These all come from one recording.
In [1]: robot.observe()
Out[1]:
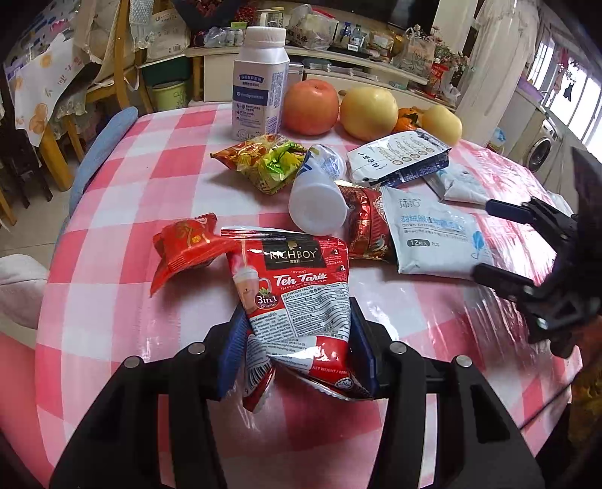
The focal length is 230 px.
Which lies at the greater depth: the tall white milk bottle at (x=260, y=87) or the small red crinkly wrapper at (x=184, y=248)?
The tall white milk bottle, by depth.
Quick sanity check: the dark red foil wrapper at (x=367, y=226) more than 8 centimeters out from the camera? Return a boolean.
True
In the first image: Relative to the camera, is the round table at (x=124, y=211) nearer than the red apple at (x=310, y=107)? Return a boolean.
True
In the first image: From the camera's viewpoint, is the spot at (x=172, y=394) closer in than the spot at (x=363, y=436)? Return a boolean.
True
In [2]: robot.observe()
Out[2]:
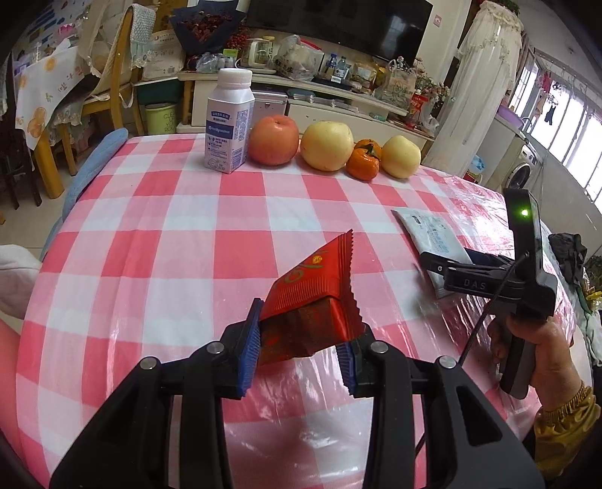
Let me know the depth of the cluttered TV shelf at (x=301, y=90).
Around 115.6 centimeters.
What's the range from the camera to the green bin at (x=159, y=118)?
Depth: 105.5 centimeters.
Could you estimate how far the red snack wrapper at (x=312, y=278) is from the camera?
Approximately 9.3 centimeters.
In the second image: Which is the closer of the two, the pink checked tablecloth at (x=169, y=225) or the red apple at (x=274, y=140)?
Going with the pink checked tablecloth.
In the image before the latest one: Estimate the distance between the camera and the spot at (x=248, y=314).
The depth is 10.5 centimeters.
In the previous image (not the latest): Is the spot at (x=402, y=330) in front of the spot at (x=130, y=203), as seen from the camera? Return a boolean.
True
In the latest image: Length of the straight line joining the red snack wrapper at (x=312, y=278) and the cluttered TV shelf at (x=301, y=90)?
They're about 141.8 centimeters apart.
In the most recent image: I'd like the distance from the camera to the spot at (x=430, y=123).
133.9 centimeters from the camera.
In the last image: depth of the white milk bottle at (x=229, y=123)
Around 23.4 centimeters.
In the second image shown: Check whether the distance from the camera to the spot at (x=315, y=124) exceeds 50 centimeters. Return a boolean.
False
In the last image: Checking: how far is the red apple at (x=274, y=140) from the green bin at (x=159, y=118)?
approx 127.6 centimeters
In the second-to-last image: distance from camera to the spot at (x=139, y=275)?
Roughly 13.7 centimeters from the viewpoint.
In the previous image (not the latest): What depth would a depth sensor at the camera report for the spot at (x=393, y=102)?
The depth is 23.9 centimeters.
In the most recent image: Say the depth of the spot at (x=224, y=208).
Roughly 24.0 centimeters from the viewpoint.
